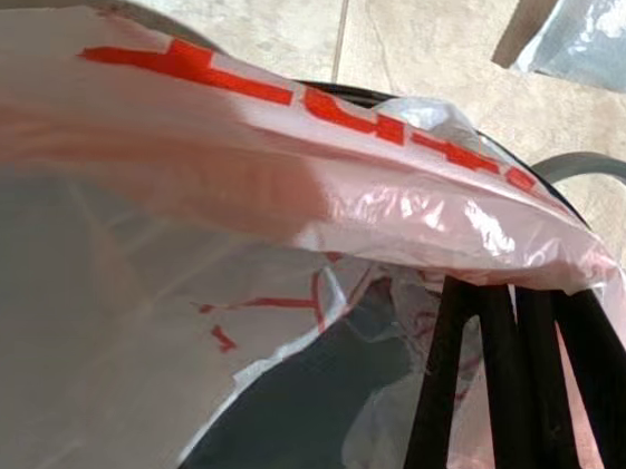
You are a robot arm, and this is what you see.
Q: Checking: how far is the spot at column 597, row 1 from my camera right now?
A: About 0.45 m.
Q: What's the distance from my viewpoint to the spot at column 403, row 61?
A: About 0.46 m.
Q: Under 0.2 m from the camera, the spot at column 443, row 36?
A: No.
